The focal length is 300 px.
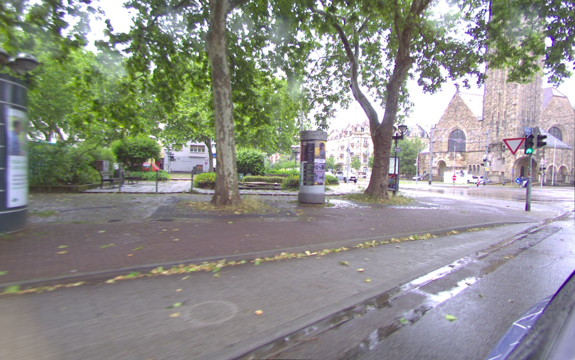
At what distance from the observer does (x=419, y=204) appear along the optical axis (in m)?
13.2

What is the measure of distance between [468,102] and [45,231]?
79.2 m

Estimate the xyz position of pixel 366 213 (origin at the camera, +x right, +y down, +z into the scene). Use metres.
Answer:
(2.67, 1.15, 9.58)

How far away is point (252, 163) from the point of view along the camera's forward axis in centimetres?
2908

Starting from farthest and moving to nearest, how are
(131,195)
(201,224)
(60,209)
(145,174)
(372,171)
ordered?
(145,174)
(372,171)
(131,195)
(60,209)
(201,224)

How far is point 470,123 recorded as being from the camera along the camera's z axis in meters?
66.7

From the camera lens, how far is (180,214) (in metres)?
8.19

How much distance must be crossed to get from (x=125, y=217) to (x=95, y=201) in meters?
3.83

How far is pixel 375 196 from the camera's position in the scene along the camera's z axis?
45.4ft

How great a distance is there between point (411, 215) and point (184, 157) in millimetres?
67670

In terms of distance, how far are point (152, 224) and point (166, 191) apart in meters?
7.58

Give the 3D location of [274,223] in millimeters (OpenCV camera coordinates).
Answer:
(-223, 1127, 7509)

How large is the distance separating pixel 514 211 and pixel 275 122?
40867 millimetres

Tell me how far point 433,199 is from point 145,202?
13.3m

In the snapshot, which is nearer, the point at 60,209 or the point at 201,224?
the point at 201,224

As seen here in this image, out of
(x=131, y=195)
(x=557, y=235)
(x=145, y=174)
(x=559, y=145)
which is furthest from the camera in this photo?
(x=559, y=145)

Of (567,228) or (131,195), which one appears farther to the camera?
(131,195)

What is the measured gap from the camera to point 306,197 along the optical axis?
11.5m

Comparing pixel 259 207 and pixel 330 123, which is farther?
pixel 330 123

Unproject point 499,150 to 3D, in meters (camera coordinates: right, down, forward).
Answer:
(43.52, -5.08, 59.96)

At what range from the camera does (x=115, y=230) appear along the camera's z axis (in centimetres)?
610

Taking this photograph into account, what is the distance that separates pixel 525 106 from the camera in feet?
189

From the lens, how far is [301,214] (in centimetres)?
883
